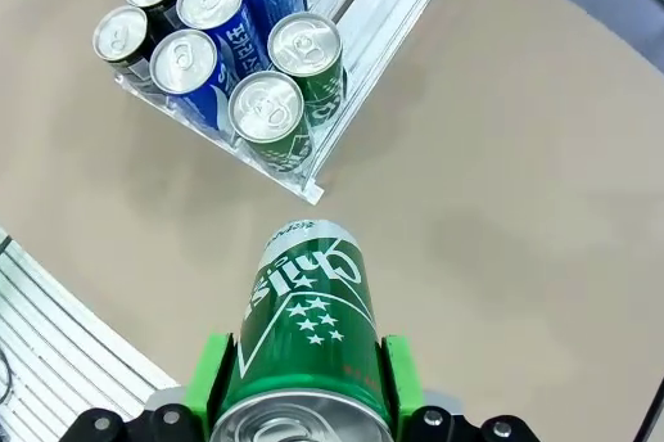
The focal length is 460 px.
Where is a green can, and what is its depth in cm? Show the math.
Pixel: (306, 337)
Edge pixels: (230, 373), (377, 357)
Size in the image = √((377 − 230)² + (373 − 357)²) = 148 px
True size ≈ 4.2 cm
Distance from the camera = focal length × true size / size in the image = 460 × 4.2 / 148 = 13.1 cm
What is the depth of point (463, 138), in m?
0.426
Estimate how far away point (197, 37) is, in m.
0.311
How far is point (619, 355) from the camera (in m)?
0.392
